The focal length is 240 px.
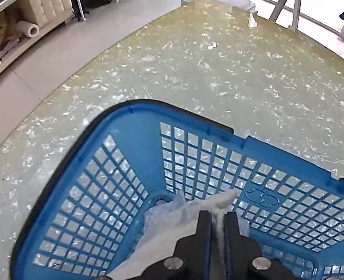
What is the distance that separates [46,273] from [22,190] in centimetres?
19.1

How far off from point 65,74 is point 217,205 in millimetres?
1129

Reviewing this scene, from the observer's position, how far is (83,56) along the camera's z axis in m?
1.099

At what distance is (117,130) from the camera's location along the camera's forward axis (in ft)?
0.547

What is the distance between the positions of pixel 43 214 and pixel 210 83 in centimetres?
29.0

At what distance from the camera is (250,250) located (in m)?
0.080

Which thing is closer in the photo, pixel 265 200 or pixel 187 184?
pixel 265 200

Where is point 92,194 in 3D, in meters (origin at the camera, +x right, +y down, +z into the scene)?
(-0.062, 0.040, 0.168)

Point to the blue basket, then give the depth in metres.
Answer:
(68, 166), 0.141 metres

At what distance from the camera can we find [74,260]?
6.25 inches

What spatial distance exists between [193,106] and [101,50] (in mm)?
982

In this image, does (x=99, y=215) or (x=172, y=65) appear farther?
(x=172, y=65)

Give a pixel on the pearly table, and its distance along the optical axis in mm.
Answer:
(213, 71), 360 mm

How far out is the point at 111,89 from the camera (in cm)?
35.3

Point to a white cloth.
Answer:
(174, 224)

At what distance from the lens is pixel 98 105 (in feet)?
1.112

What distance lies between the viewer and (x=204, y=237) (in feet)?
0.294

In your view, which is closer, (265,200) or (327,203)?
(327,203)

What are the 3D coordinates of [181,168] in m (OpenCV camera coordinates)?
(0.008, 0.025, 0.203)

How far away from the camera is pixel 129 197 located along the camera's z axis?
0.217 m
